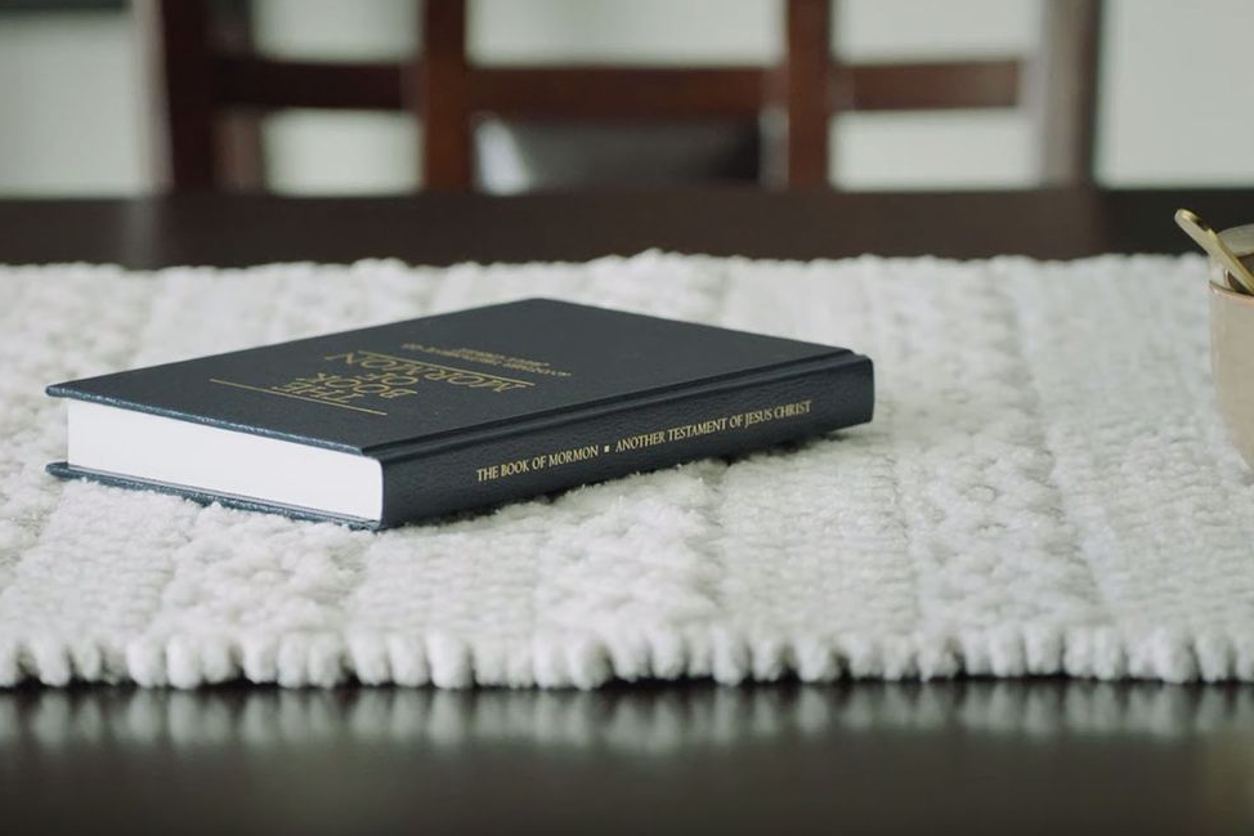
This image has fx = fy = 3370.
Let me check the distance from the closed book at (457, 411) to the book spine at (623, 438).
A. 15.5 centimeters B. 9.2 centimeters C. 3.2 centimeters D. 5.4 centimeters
D

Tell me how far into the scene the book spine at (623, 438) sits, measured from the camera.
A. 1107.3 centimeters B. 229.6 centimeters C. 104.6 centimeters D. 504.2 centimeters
C

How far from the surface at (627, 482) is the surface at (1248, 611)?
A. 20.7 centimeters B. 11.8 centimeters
A

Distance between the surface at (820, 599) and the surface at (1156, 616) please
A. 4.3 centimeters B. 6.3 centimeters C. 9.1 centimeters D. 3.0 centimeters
C

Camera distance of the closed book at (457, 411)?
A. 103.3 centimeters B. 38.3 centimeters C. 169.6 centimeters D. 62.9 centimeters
A

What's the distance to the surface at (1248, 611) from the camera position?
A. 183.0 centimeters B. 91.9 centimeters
B

